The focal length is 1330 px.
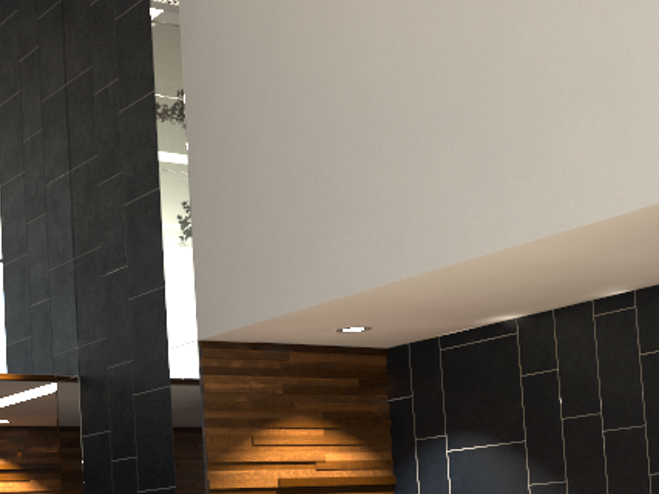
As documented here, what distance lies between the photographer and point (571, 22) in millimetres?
5224

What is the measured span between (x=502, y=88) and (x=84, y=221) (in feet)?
11.5

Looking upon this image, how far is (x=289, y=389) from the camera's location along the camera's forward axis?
7330 mm

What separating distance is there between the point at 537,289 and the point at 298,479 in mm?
1802

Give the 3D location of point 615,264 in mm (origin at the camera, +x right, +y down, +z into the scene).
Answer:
(1199, 91, 5855)

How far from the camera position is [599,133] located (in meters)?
5.06

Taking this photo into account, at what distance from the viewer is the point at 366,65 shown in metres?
6.15

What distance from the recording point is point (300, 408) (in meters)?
7.36

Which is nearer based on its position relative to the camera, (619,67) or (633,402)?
(619,67)

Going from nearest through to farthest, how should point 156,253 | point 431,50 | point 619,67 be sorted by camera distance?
point 619,67 → point 431,50 → point 156,253

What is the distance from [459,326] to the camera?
7221mm

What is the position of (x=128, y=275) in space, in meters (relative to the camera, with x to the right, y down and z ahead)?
(-1.16, 0.16, 7.69)

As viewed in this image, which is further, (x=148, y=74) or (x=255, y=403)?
(x=148, y=74)

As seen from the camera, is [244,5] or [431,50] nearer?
[431,50]

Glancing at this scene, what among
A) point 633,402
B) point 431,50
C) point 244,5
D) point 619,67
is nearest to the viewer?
point 619,67

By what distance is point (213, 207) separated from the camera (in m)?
7.04

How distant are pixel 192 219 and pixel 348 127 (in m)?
1.33

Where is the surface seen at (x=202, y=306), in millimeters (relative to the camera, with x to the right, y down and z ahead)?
(-670, 315, 7047)

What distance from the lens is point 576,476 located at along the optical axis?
21.8ft

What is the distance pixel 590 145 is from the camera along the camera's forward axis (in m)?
5.09

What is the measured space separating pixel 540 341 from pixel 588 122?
2.03 meters

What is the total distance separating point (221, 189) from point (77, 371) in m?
1.81

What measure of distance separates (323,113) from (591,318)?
5.43 ft
